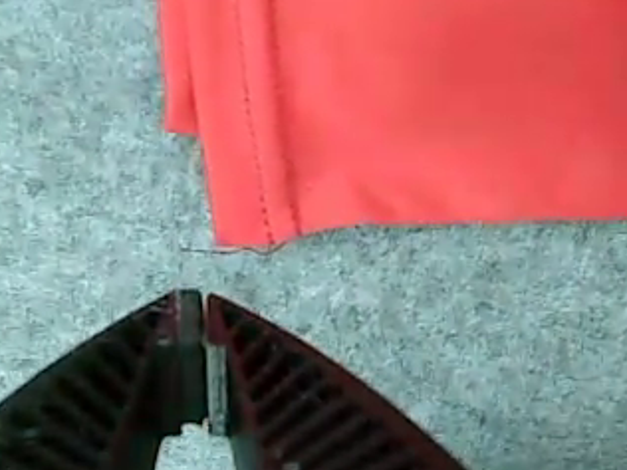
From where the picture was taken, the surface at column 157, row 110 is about 0.19 metres away.
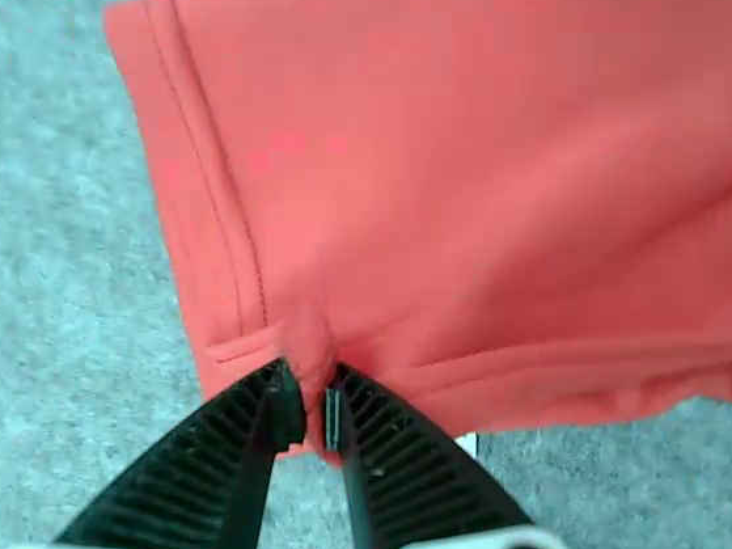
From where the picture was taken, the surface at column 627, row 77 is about 0.15 metres away.
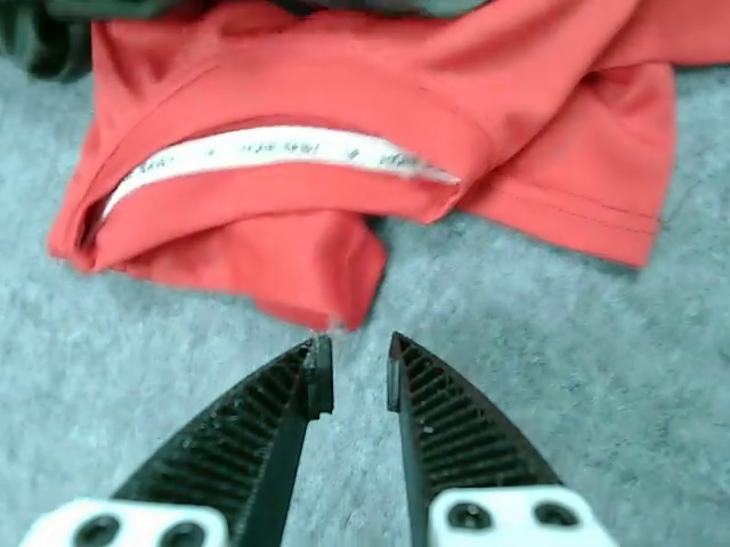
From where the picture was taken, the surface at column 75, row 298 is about 0.19 metres away.
